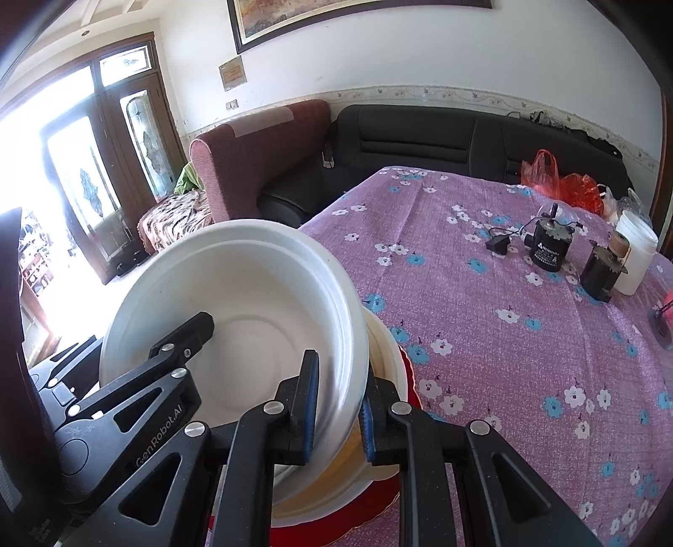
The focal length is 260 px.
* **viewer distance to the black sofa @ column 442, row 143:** 43.3 inches
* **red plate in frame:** true
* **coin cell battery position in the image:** not in frame
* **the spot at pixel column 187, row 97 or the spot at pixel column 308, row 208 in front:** the spot at pixel column 308, row 208
